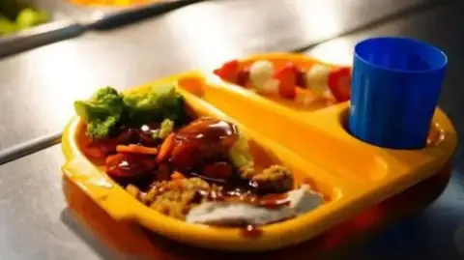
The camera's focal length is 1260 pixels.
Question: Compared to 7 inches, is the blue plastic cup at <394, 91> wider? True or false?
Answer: False

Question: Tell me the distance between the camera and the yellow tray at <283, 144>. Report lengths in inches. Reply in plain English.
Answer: Estimated at 44.5 inches.

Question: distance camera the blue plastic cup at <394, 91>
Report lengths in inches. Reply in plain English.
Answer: Somewhere near 42.3 inches.

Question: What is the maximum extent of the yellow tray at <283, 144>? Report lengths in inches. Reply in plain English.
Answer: 13.2 inches.

